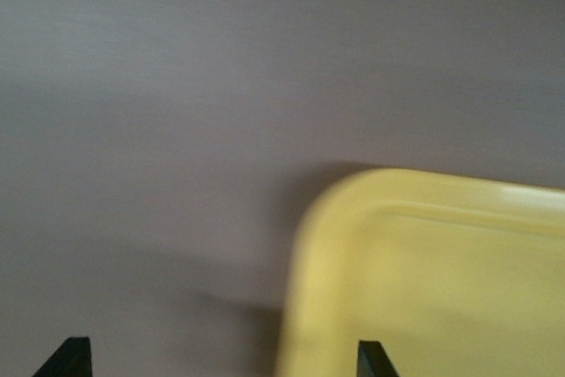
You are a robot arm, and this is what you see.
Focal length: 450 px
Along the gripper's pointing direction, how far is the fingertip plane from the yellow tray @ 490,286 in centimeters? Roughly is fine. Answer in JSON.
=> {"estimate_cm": 4}
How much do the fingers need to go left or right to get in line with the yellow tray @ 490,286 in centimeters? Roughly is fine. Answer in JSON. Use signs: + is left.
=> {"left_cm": -12}
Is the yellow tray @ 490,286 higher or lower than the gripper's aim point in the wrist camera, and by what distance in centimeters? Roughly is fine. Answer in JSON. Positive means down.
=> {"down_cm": -1}
